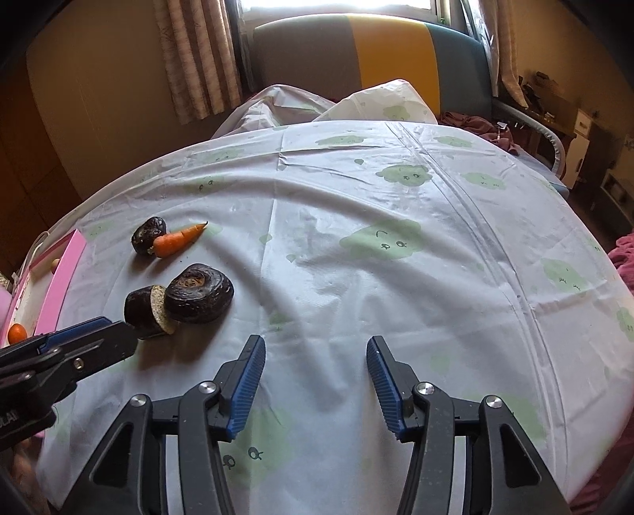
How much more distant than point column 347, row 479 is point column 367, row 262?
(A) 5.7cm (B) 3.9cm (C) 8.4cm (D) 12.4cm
C

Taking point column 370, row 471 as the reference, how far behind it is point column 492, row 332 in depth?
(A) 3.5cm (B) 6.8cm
A

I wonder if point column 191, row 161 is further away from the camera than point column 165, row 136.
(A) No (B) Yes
A

